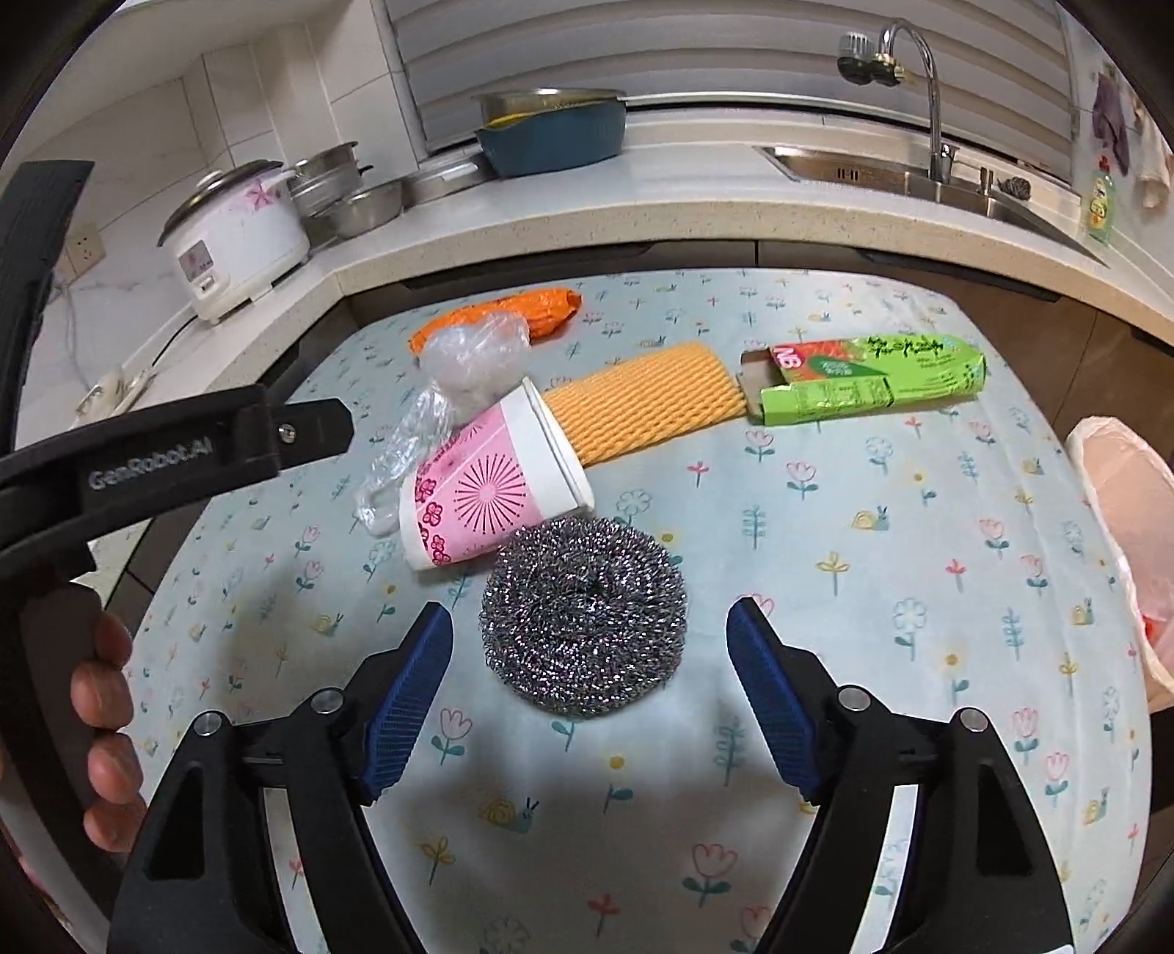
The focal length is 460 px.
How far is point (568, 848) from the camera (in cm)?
12.0
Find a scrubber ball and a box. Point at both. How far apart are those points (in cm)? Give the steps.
Scrubber ball: at (584, 615), depth ~ 14.6 cm
Box: at (866, 380), depth ~ 21.8 cm
Gap in the image plane ~ 19.0 cm
Depth gap = 21.8 - 14.6 = 7.2 cm
Distance = sqrt(gap in the image plane**2 + depth gap**2) = sqrt(19.0**2 + 7.2**2) = 20.3 cm
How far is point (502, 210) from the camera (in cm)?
44.9
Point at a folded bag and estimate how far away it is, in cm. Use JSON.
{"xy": [507, 312], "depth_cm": 27.1}
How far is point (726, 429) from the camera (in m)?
0.238
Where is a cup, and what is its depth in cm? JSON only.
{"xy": [489, 489], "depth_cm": 18.6}
